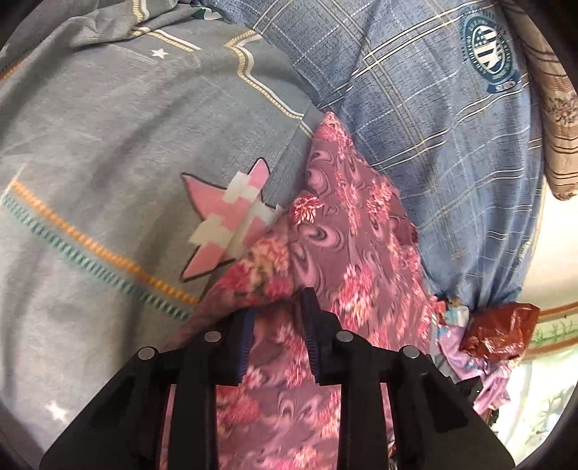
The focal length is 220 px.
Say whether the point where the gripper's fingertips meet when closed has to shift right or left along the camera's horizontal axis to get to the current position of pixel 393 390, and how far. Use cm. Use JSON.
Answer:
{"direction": "right", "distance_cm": 4.3}

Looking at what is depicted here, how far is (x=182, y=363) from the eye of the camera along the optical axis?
0.063m

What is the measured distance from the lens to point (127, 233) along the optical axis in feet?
0.302

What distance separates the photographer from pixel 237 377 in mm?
65

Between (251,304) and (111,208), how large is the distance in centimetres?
8.5

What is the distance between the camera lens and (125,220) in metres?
0.092

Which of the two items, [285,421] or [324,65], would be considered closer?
[285,421]

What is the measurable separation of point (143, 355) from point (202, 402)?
3.2cm

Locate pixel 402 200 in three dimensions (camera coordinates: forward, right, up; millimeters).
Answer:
(367, 230, 67)

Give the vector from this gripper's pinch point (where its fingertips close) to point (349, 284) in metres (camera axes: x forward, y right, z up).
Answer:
(0.015, 0.048, 0.002)

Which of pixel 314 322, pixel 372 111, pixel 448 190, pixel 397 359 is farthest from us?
pixel 448 190

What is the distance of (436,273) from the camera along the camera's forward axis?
0.484 m

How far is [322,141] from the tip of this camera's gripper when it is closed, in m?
0.131

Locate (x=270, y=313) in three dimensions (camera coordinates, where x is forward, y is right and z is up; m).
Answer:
(0.126, -0.006, -0.045)

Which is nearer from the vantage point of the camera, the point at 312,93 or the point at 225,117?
the point at 225,117

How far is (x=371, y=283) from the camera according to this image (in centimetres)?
17.0

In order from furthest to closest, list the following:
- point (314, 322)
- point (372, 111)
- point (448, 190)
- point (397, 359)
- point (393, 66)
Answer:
point (448, 190) > point (372, 111) > point (393, 66) > point (314, 322) > point (397, 359)

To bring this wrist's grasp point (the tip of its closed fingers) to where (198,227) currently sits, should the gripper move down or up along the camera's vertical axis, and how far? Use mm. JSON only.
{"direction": "up", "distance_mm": 40}

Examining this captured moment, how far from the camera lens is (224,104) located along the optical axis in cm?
14.8

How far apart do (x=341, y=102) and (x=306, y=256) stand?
266 mm

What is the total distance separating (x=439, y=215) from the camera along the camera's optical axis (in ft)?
1.186

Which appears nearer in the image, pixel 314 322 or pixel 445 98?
pixel 314 322

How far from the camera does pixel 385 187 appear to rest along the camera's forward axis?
0.275m

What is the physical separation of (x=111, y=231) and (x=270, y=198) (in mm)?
104

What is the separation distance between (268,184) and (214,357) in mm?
118

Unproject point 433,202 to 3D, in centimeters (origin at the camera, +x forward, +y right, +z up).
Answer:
(34.5, 29.0, 6.5)

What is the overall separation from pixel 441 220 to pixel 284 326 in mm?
416
